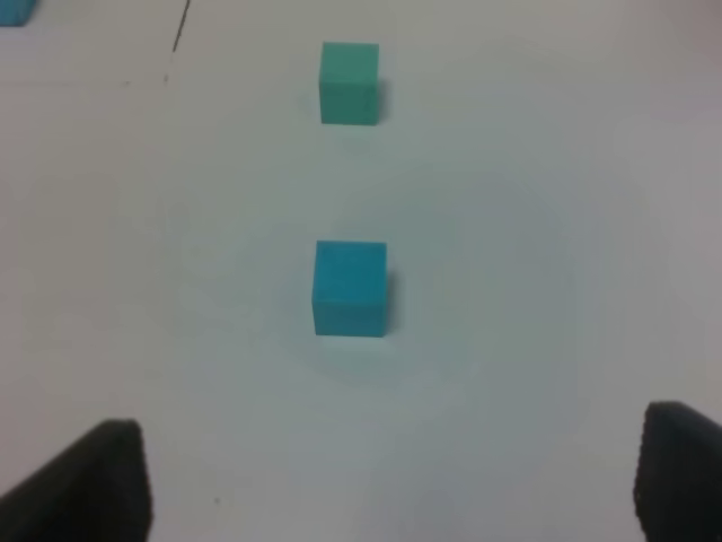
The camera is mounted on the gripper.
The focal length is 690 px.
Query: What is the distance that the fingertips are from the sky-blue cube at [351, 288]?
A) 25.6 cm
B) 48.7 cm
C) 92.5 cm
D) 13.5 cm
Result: A
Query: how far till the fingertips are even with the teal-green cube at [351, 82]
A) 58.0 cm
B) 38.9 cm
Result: B
